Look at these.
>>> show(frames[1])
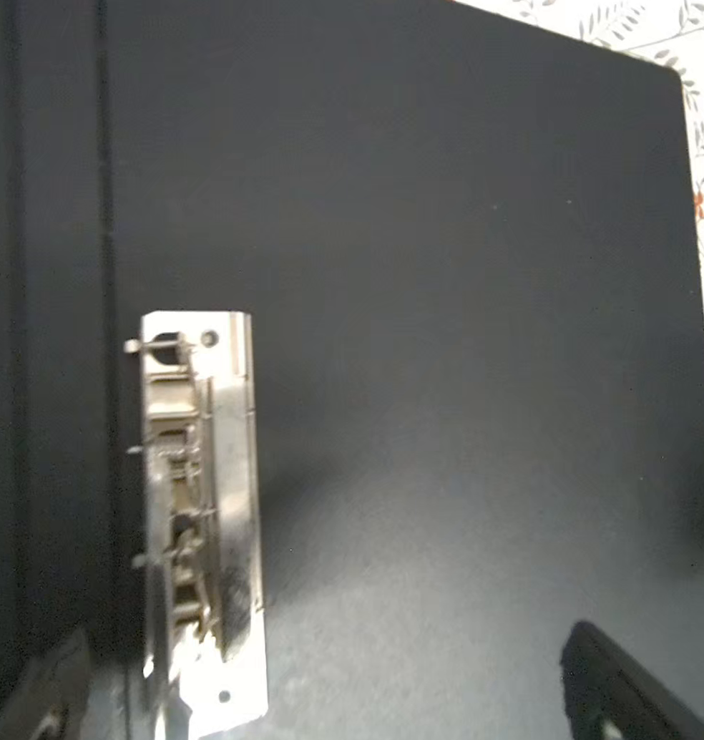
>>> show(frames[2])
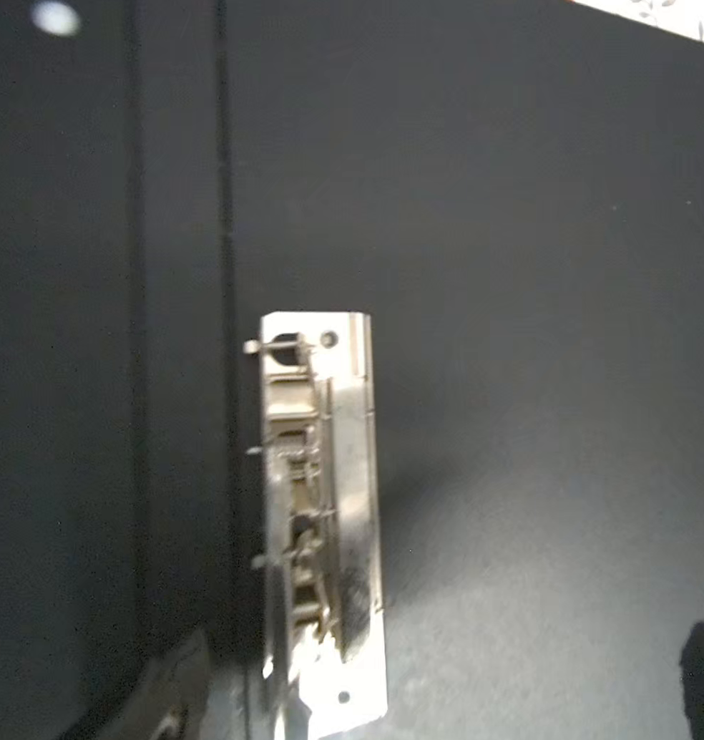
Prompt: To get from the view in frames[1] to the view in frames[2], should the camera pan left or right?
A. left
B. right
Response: A

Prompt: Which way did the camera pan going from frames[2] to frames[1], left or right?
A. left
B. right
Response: B

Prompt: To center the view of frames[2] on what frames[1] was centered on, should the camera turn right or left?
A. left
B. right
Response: B

